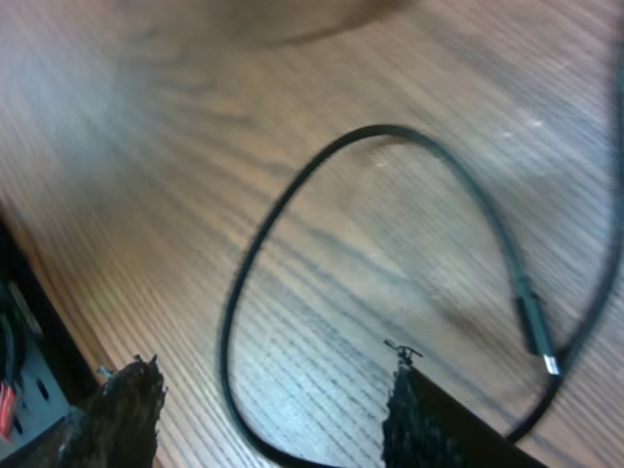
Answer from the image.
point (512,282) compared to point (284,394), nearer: Point (512,282)
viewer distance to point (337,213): 206 mm
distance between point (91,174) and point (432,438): 280 mm
